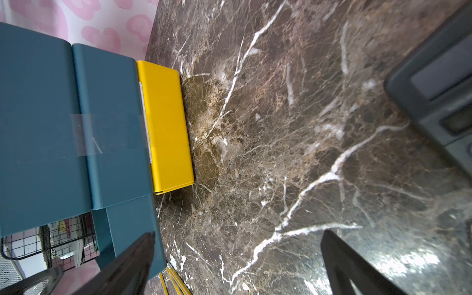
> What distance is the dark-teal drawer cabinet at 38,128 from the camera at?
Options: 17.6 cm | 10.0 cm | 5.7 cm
17.6 cm
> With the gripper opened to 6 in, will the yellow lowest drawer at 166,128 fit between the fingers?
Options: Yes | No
Yes
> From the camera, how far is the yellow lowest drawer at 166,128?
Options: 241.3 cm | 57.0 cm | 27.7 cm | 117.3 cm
27.7 cm
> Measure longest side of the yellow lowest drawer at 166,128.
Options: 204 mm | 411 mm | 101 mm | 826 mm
204 mm
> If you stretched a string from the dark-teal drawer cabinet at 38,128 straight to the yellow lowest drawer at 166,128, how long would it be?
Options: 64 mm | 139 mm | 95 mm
139 mm
